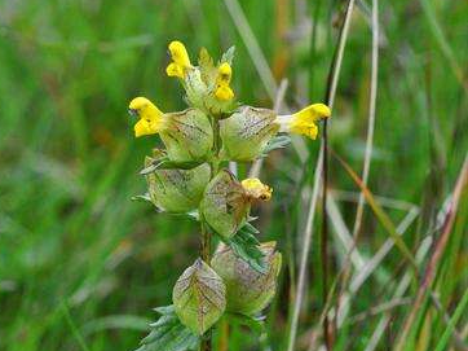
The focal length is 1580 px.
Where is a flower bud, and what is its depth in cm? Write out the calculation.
Location: (175, 130)
Edge pixels: (128, 106), (211, 147)
Apparent span = √((211 - 128)² + (147 - 106)²) = 93 px
Physical span ≈ 1.7 cm
Distance from the camera = focal length · physical span / apparent span = 1580 · 1.7 / 93 = 28.9 cm
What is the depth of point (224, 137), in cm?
29.1
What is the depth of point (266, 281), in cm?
29.7
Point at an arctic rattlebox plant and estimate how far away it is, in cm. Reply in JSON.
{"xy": [199, 311], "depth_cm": 28.9}
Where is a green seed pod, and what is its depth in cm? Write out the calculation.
Location: (199, 297)
Edge pixels: (199, 258), (199, 334)
Apparent span = 334 - 258 = 76 px
Physical span ≈ 1.4 cm
Distance from the camera = focal length · physical span / apparent span = 1580 · 1.4 / 76 = 29.1 cm
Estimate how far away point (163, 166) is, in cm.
29.1
